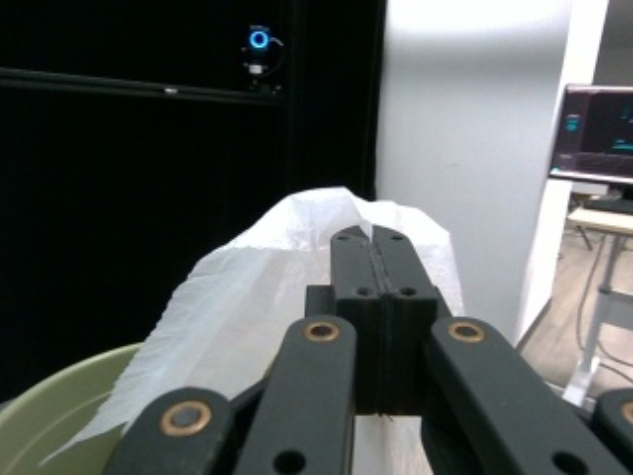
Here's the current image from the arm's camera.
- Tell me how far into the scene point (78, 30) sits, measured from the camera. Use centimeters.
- about 112.2 centimeters
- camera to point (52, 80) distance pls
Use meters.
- about 1.043 meters
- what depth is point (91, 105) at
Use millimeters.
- about 1174 millimeters
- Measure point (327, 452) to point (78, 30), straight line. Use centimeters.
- about 135.9 centimeters
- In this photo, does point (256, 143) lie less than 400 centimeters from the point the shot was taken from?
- yes
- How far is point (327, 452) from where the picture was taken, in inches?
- about 1.9 inches
